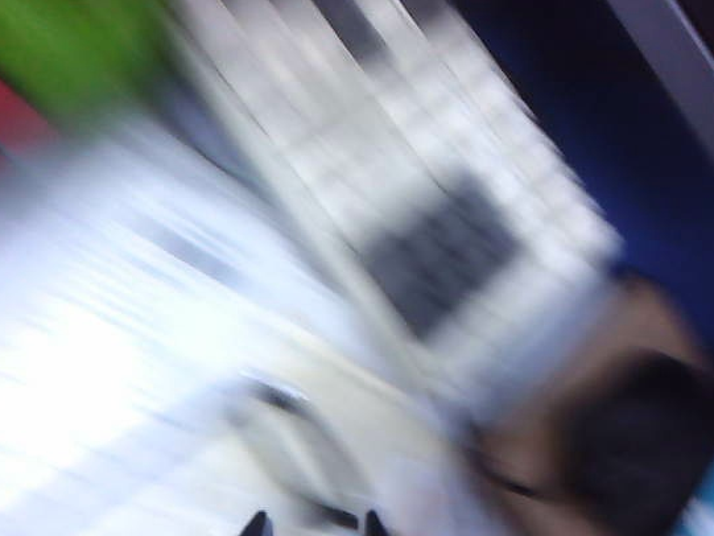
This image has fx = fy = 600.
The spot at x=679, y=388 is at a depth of 31 centimeters.
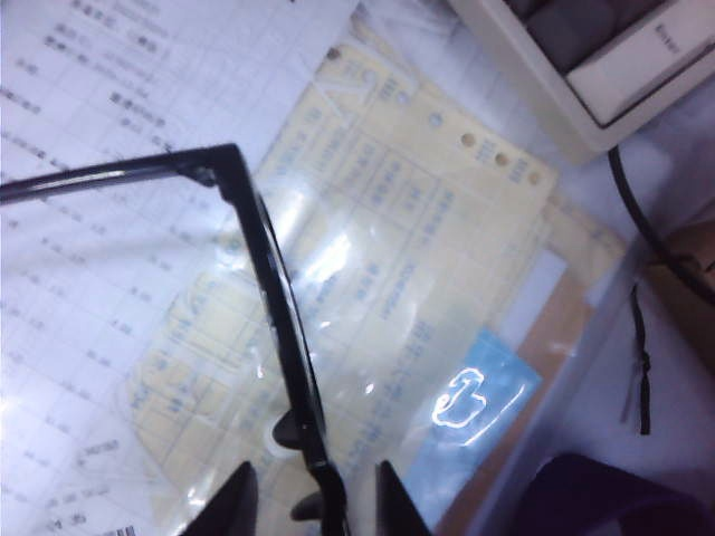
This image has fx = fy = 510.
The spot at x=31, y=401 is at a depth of 14 centimeters.
